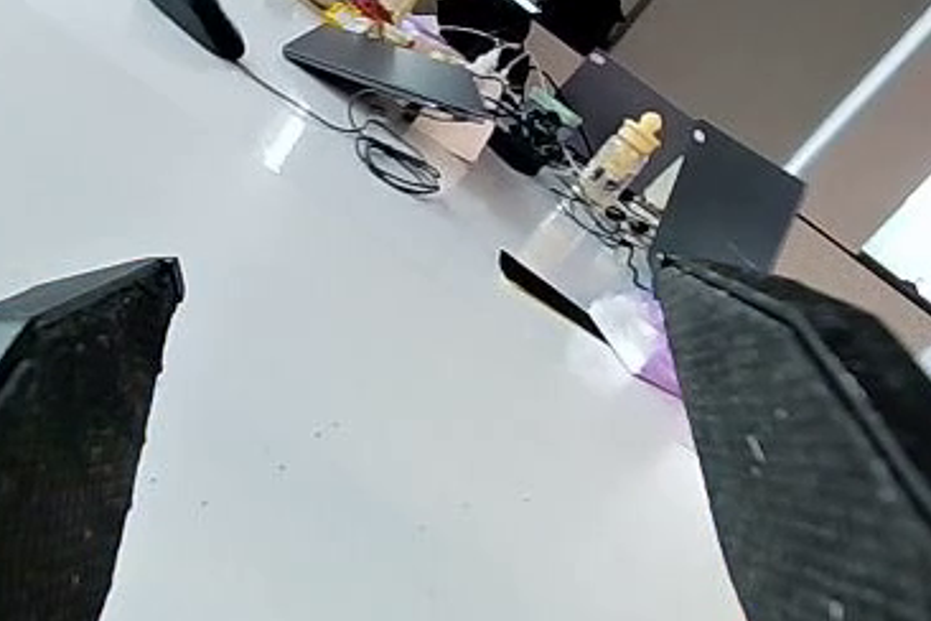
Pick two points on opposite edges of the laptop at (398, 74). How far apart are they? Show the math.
Physical size ≈ 23.3 cm
Endpoints: (290, 43), (481, 99)
Size in the image = sqrt((481 - 290)^2 + (99 - 43)^2) = 199 px
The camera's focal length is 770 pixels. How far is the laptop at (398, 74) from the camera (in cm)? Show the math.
Depth = focal length * physical size / size in the image = 770 * 23.3 / 199 = 90.2 cm
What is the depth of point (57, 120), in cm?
39.6
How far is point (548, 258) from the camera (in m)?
0.818
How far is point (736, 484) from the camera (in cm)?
7.9
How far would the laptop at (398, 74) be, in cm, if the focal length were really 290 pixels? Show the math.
Depth = focal length * physical size / size in the image = 290 * 23.3 / 199 = 34.0 cm
